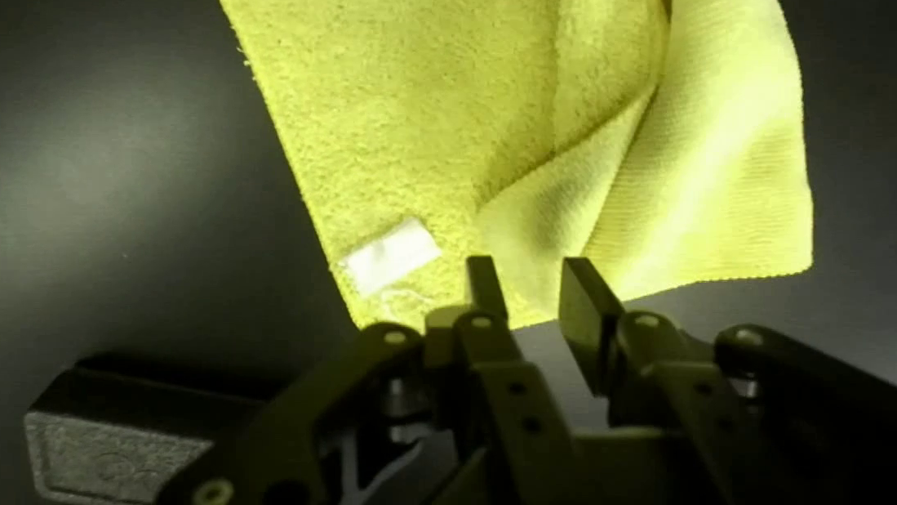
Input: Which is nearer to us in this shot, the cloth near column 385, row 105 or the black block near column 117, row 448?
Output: The cloth, by the look of it.
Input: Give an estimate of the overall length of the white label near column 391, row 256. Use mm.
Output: Approximately 34mm.
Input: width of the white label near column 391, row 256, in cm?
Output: It's about 1.8cm across.
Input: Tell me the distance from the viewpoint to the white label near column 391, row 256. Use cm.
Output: Estimated at 21.8cm.
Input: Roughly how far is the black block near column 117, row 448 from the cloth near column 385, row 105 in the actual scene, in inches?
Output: It's about 7.5in.
